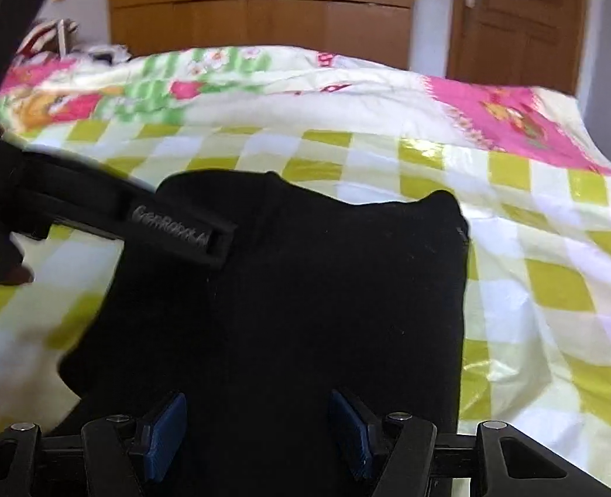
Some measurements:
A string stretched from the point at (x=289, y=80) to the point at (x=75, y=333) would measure 27.2 in.
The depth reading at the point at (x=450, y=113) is 22.0 in.
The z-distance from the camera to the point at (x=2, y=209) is 4.6 in.
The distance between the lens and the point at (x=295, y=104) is 21.6 in.
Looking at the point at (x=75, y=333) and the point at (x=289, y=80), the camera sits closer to the point at (x=75, y=333).
